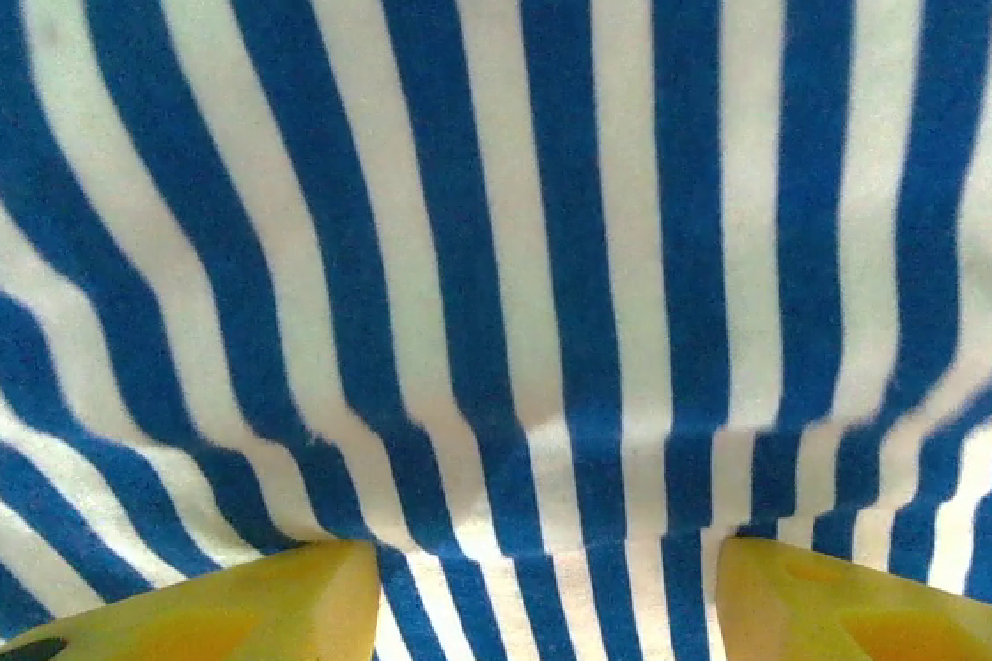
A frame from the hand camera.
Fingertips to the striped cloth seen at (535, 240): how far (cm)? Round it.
5

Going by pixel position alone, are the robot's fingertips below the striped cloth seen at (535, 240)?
yes

